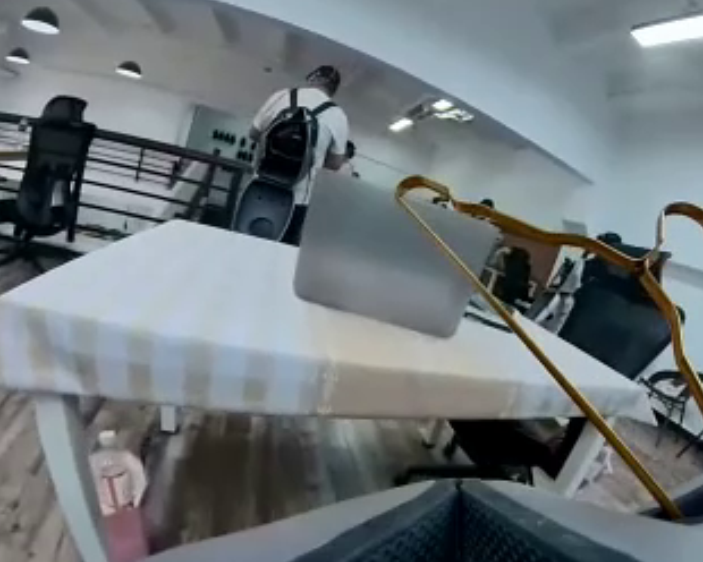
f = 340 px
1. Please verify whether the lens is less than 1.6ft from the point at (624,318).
No
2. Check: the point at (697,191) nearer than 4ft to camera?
No
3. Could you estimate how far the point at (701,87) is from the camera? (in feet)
6.9ft
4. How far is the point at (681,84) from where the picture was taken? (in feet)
7.6ft
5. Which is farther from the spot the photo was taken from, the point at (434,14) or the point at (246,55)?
The point at (246,55)
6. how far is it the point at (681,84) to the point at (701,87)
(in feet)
0.8ft
